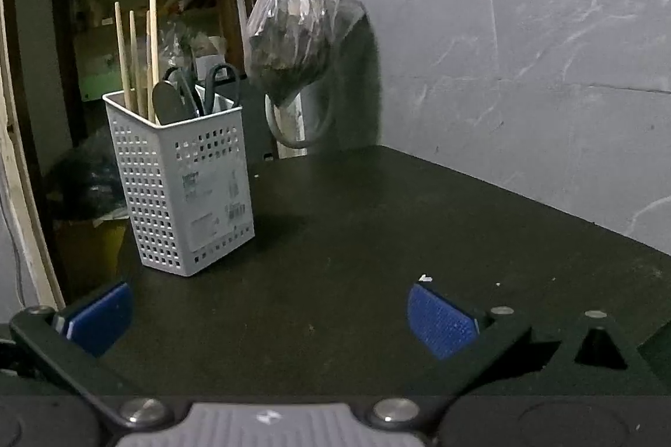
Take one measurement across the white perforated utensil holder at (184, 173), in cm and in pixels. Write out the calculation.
Real size ≈ 12.5 cm
Edges: (124, 190), (245, 163)
Apparent size = √((245 - 124)² + (190 - 163)²) = 124 px
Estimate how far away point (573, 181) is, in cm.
38.6
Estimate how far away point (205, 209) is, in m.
0.400
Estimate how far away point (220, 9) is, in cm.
218.4
